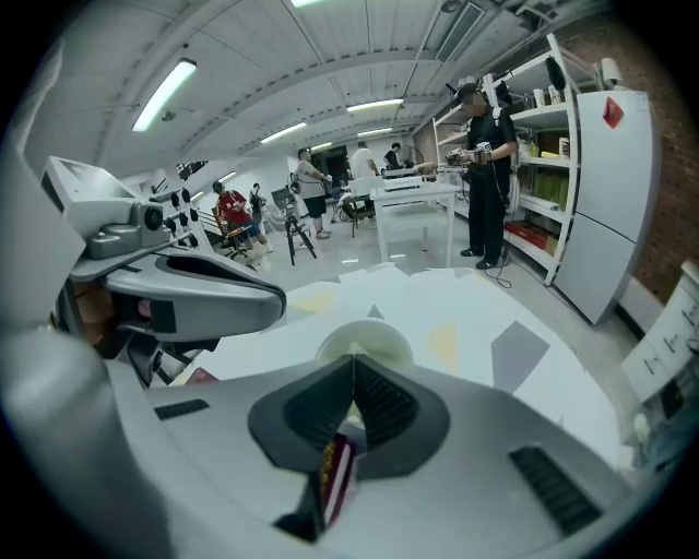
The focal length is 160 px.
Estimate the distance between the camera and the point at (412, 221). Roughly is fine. About 1.1 m.
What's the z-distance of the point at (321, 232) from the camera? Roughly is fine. About 3.1 m.
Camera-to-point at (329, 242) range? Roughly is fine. About 2.8 m.
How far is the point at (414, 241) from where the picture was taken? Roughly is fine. About 2.1 m.
